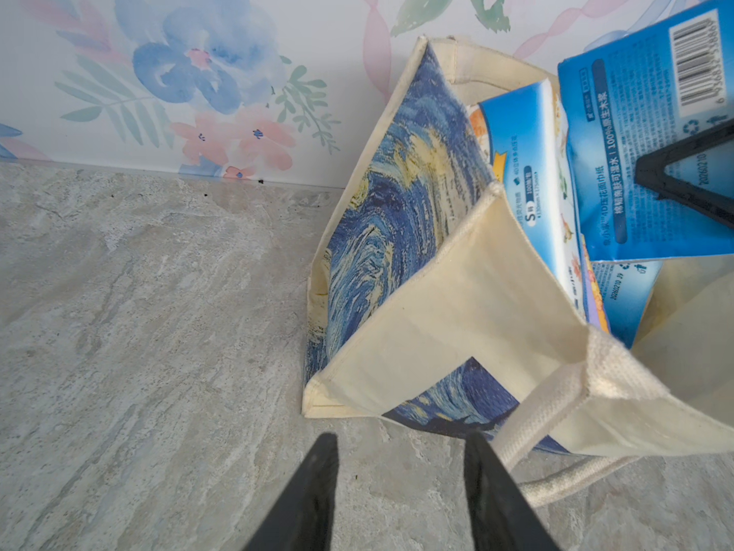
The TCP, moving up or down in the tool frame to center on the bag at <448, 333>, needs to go 3.4cm down.
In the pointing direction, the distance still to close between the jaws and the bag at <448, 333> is 8.6cm.
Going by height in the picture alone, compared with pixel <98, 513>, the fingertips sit higher.
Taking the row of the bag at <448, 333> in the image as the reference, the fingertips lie below it.
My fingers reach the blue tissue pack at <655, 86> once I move 14.7cm right, 7.8cm up and 15.5cm forward.
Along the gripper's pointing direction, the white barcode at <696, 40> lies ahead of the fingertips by 15.1cm.
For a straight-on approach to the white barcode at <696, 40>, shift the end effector 15.9cm right and 10.0cm up.
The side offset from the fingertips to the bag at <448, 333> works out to 2.5cm right.
